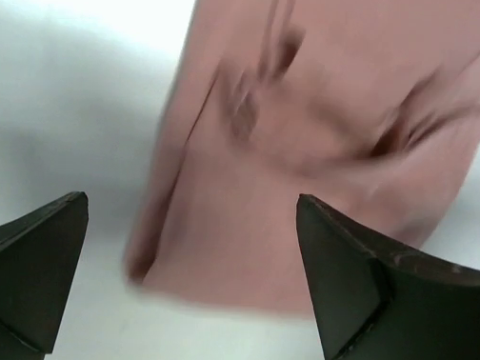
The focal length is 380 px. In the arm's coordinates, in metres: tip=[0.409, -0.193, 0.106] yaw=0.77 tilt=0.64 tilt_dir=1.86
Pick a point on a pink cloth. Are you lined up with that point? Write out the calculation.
Pink cloth: pixel (345, 53)
Where the gripper would land if lowered straight down: (148, 142)
Error right in the image ≈ 0.131 m
Error up in the image ≈ 0.051 m
Image right, in the arm's axes = (cos(yaw), sin(yaw)) = (cos(0.77), sin(0.77)) = (0.718, 0.696)
Image up, in the arm's axes = (-sin(yaw), cos(yaw)) = (-0.696, 0.718)
Move = error right · image right + error up · image up = 0.131 · (0.718, 0.696) + 0.051 · (-0.696, 0.718) = (0.059, 0.128) m
New position = tip + move = (0.409, -0.193) + (0.059, 0.128) = (0.468, -0.065) m
Distance to move = √(0.059² + 0.128²) = 0.141 m
Lined up (within 0.02 m)? 0.141 ≥ 0.02, so no
